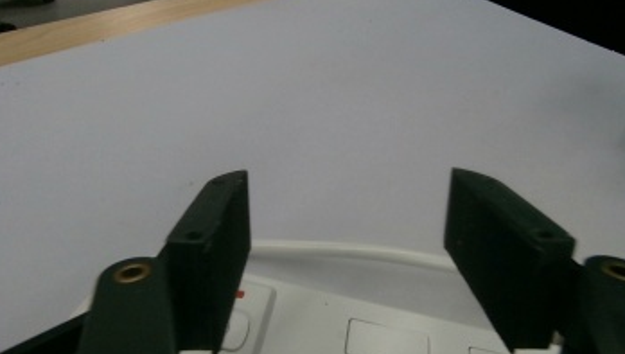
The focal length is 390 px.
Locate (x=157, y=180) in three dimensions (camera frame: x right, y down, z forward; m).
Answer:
(-0.085, 0.002, 0.212)

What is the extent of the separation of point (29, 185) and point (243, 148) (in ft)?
0.375

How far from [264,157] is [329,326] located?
119 millimetres

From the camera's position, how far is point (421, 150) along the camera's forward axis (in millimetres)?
254

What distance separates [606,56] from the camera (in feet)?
1.258

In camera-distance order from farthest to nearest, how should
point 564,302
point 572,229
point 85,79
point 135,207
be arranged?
point 85,79 → point 572,229 → point 135,207 → point 564,302

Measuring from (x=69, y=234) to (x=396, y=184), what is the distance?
0.173 m

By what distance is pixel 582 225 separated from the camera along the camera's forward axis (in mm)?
223

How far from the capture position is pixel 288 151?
24.0 cm

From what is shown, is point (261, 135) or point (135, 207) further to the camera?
point (261, 135)

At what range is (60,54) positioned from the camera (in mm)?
285

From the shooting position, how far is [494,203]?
8.5 cm

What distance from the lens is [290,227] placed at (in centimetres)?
20.0

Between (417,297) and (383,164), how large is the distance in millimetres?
87

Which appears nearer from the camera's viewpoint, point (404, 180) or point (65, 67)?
point (404, 180)

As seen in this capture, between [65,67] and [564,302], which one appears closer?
[564,302]

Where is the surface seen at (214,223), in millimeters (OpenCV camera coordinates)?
(-20, 9, 78)

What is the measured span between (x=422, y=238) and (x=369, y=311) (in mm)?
70

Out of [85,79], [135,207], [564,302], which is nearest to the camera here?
[564,302]

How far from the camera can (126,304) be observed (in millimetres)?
61

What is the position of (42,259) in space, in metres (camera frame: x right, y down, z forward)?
(-0.122, 0.037, 0.173)

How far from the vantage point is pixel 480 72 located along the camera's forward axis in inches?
13.18

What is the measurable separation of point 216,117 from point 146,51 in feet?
0.331
